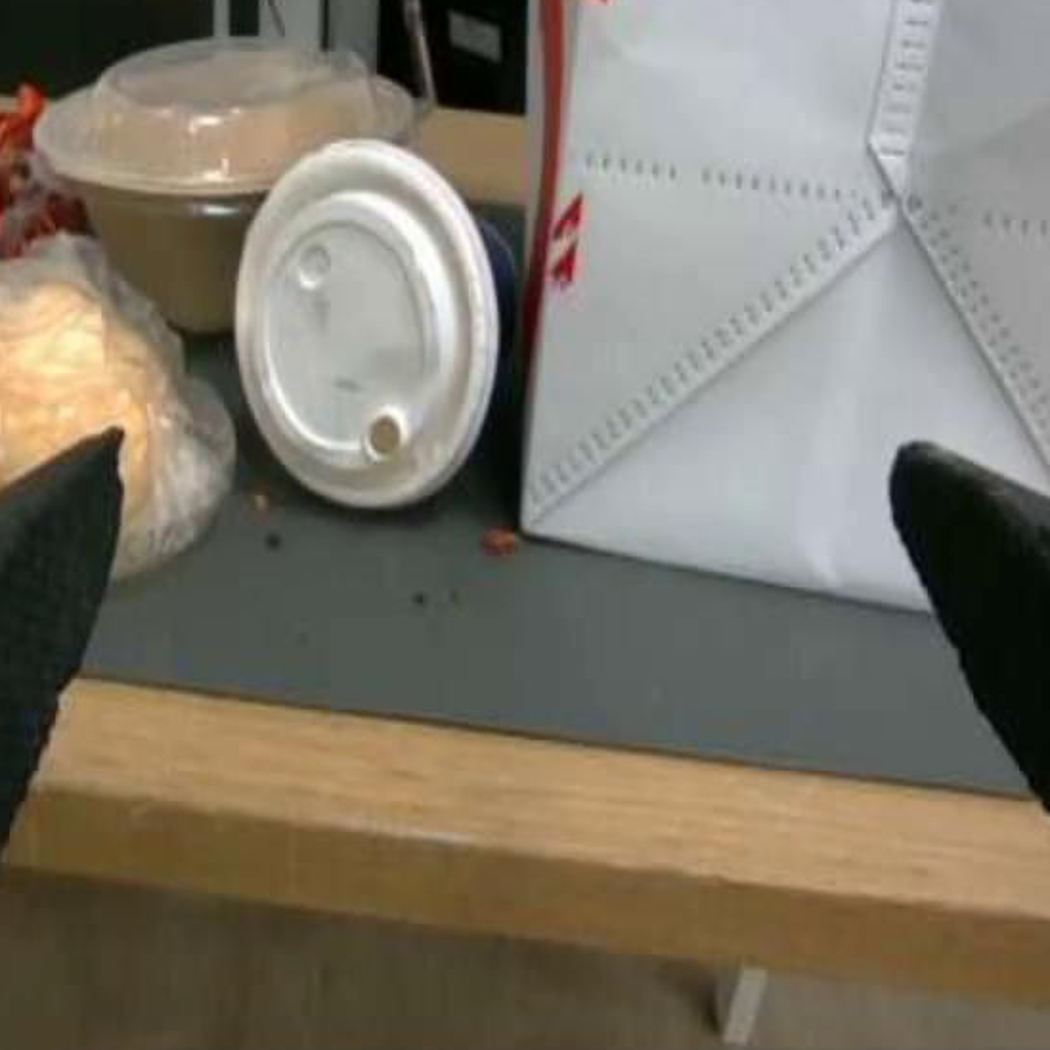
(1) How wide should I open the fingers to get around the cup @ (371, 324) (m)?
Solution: Roughly 0.092 metres.
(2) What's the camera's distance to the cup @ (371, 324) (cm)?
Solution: It's about 29.7 centimetres away.
